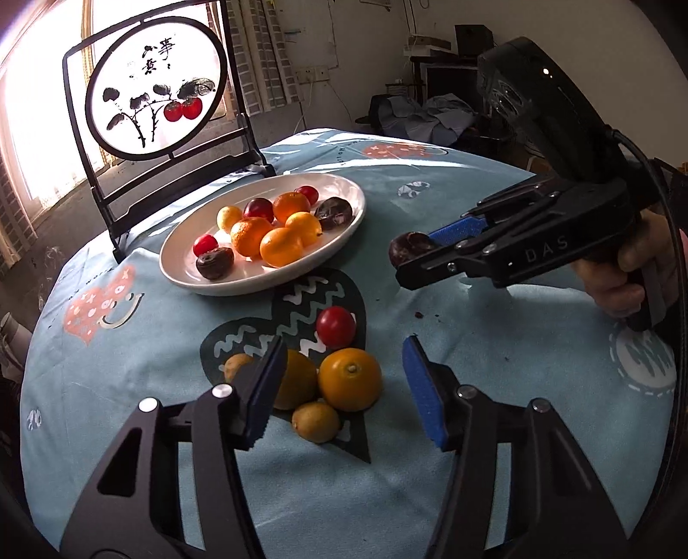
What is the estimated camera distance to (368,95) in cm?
125.7

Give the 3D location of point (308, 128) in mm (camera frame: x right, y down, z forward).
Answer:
(-175, -695, 1134)

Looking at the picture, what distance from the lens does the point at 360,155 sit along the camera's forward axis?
472mm

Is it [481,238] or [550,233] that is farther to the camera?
[481,238]

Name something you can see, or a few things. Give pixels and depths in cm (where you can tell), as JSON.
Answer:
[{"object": "black-framed round painted screen", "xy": [158, 86], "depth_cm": 30.4}, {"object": "white plate", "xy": [180, 275]}, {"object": "light blue patterned cloth", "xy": [494, 366], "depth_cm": 15.0}, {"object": "red tomato", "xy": [336, 326], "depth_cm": 17.4}, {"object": "dark water chestnut", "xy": [406, 249]}]

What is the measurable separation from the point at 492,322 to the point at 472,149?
0.976 meters

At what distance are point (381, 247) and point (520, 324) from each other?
0.150m

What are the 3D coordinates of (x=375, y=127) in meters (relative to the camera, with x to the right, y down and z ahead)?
(0.153, -0.710, 1.152)

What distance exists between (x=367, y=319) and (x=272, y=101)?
101.6 centimetres

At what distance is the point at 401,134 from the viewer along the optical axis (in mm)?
1038

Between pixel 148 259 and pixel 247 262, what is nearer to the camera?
pixel 247 262

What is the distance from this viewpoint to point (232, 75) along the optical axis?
0.386 meters

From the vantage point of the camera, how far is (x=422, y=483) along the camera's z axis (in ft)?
0.342

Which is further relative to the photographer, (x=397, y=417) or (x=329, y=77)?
(x=329, y=77)

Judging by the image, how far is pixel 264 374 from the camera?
0.290ft

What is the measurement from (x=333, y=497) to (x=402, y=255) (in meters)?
0.152

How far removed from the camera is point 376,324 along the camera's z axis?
0.197 metres

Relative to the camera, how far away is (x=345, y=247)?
0.270 metres
